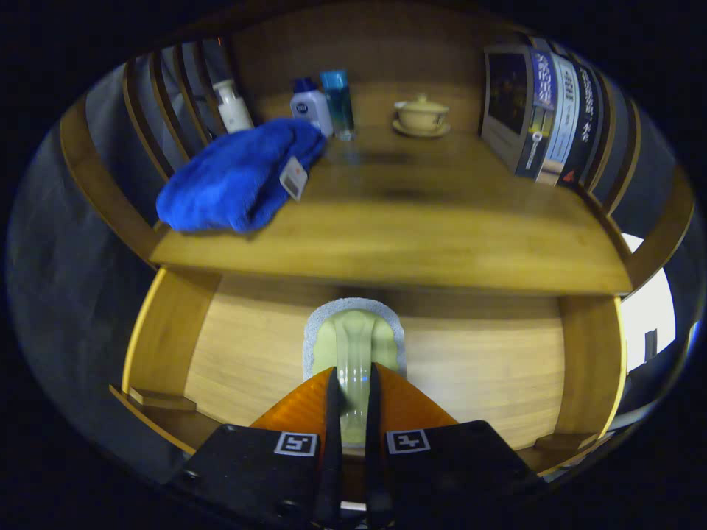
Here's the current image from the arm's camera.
Operator: Any open drawer in view? Format: JSON
Robot: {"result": true}
